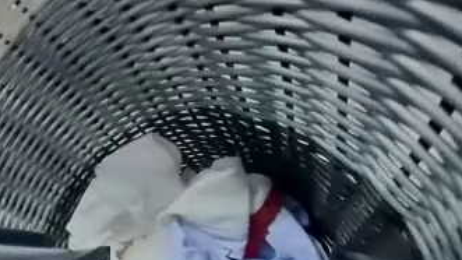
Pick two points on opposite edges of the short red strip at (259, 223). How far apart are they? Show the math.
Actual size: about 6.3 cm
Edges: (244, 254), (276, 189)
Size in pixels = sqrt((276 - 244)^2 + (254 - 189)^2) = 72 px
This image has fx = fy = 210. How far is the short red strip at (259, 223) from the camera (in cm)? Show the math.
Distance from the camera = focal length * actual size / size in pixels = 210 * 6.3 / 72 = 18.4 cm
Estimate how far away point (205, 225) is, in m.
0.170
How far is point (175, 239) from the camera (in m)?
0.181
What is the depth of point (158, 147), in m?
0.201
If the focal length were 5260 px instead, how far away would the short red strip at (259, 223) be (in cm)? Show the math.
Distance from the camera = focal length * actual size / size in pixels = 5260 * 6.3 / 72 = 460.2 cm
